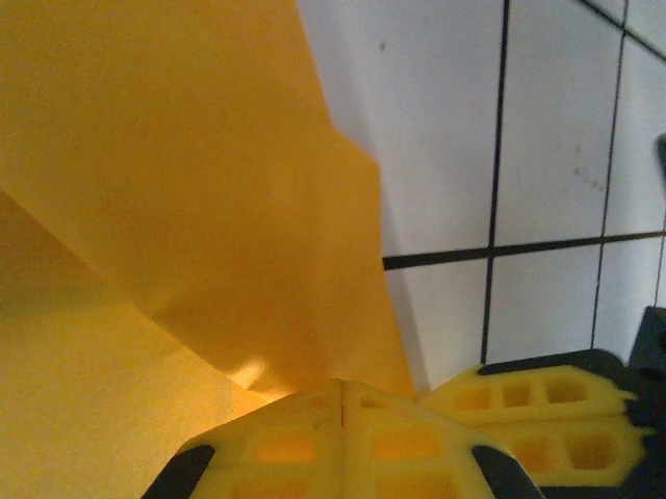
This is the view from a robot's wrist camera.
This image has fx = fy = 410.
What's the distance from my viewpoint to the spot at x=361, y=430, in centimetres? 6.9 cm
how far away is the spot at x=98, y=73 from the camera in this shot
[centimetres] 6.8 cm
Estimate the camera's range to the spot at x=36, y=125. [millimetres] 62 mm
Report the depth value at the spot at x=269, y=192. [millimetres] 89 mm
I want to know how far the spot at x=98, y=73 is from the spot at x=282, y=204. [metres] 0.041 m
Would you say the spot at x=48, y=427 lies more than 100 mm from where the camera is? no
